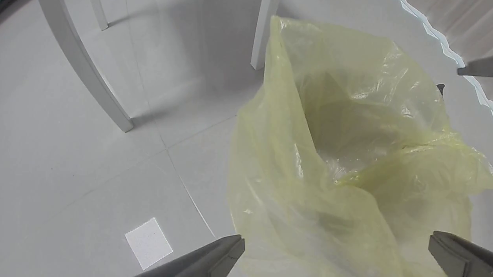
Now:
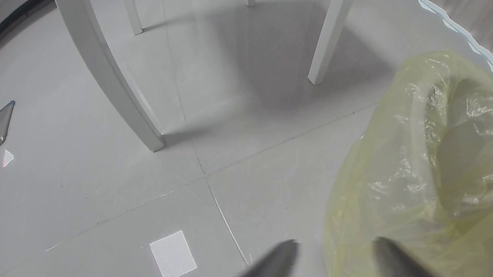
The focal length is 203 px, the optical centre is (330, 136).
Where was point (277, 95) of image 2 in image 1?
[225, 80]
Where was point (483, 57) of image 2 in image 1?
[436, 39]
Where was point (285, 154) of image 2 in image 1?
[230, 129]
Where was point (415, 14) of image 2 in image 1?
out of view
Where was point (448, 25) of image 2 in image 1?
[406, 8]
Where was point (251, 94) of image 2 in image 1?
[203, 80]
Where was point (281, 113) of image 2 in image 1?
[227, 94]
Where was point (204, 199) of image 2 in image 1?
[166, 167]
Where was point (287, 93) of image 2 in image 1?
[233, 78]
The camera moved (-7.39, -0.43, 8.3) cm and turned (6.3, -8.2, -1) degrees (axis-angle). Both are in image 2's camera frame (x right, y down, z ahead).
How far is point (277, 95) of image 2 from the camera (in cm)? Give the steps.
Match in image 1: (225, 80)
Lens distortion: too large to triangulate
Depth by eye ≈ 39.5 cm
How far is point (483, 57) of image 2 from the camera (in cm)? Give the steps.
Match in image 1: (436, 39)
Lens distortion: too large to triangulate
Depth by eye ≈ 101.8 cm
